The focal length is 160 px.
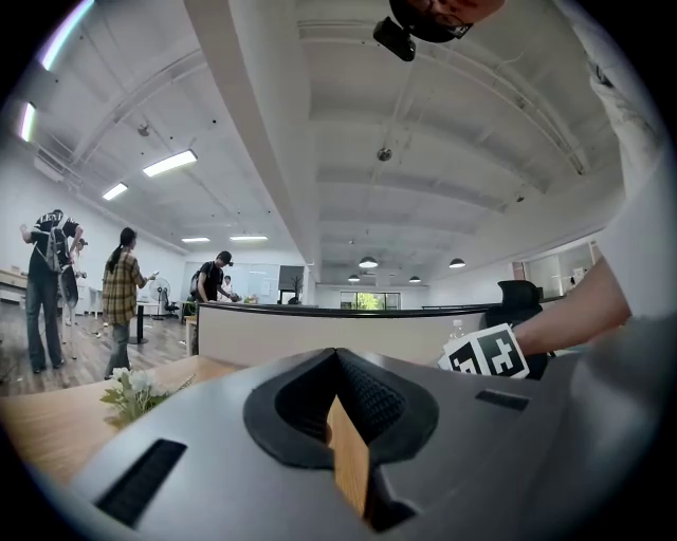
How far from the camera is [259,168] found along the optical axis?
1.147 m

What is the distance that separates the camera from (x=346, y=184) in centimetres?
298.2

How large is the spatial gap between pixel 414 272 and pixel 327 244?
343.6 centimetres

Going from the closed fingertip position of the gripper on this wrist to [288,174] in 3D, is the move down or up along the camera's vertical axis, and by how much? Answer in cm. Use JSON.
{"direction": "up", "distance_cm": 104.4}

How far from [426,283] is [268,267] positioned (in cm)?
555.9

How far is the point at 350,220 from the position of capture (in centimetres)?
408.1

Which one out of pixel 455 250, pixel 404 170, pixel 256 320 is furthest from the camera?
pixel 455 250

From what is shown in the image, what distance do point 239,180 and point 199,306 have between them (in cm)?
309.8

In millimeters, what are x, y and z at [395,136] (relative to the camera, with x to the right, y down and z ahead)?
(946, -2083, 1931)

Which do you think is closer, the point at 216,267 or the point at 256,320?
the point at 256,320

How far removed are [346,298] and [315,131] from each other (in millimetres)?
4617

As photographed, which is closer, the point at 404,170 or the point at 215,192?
the point at 404,170

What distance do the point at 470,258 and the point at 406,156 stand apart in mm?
3965

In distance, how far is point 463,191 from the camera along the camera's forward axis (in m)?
2.814

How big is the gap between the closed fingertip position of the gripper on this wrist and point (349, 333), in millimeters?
554

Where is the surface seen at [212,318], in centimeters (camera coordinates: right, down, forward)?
(-54.9, 21.2, 60.5)

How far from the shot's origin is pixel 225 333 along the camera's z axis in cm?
59.5

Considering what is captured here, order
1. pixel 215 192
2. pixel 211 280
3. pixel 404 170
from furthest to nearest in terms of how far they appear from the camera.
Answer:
pixel 215 192 → pixel 404 170 → pixel 211 280

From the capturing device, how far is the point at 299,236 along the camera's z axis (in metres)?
2.615

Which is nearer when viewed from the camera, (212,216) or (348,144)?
(348,144)

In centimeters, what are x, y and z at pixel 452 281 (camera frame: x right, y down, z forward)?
(412.3, 34.4, 479.9)

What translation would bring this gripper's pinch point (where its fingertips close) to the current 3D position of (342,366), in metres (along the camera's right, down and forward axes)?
(-0.002, 0.009, -0.014)

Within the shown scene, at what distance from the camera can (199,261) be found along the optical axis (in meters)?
4.645

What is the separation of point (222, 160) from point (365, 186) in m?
2.751

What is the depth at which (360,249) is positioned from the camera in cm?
541.2

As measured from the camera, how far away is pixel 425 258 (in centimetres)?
559.1

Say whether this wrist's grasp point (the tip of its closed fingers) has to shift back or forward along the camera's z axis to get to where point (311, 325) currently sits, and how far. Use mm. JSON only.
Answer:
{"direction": "forward", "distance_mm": 515}
